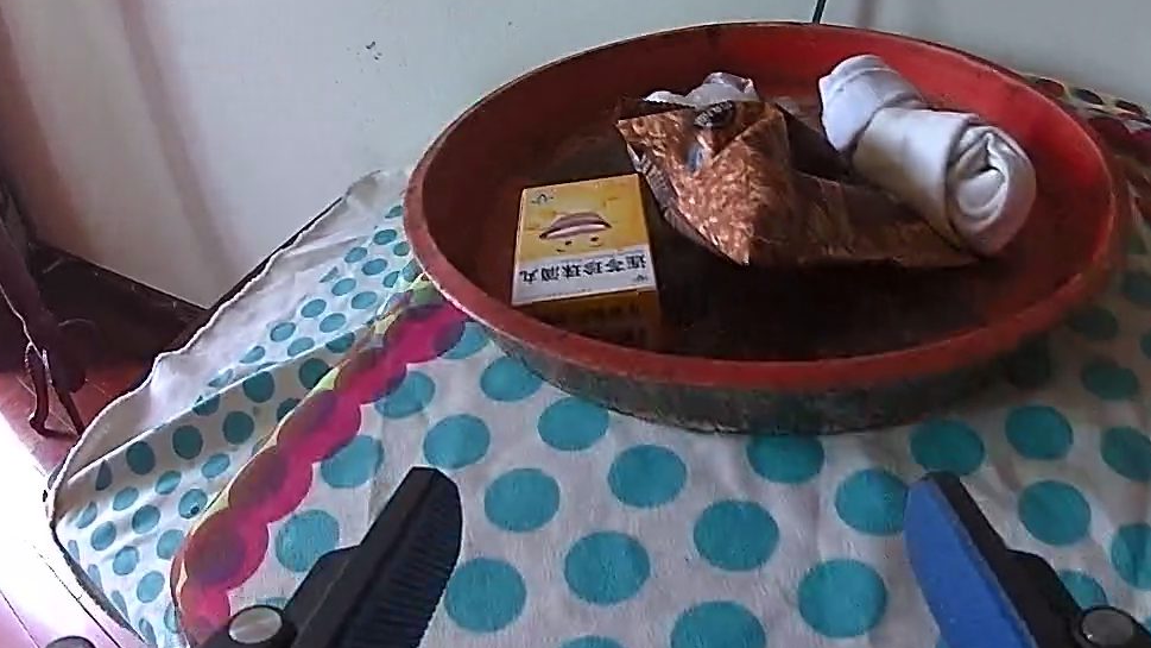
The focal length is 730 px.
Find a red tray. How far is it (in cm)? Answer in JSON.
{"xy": [723, 365], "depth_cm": 20.4}
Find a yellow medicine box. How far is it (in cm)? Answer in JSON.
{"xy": [585, 263], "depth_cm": 26.3}
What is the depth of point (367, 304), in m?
0.557
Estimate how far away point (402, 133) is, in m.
0.720
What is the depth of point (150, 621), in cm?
31.7
